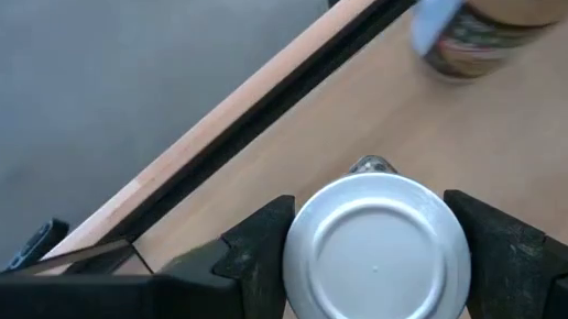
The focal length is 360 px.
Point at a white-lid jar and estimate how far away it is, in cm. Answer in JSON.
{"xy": [375, 252], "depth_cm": 9.0}
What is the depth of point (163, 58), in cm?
112.8
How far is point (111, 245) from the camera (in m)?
0.22
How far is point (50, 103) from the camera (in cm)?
113.5
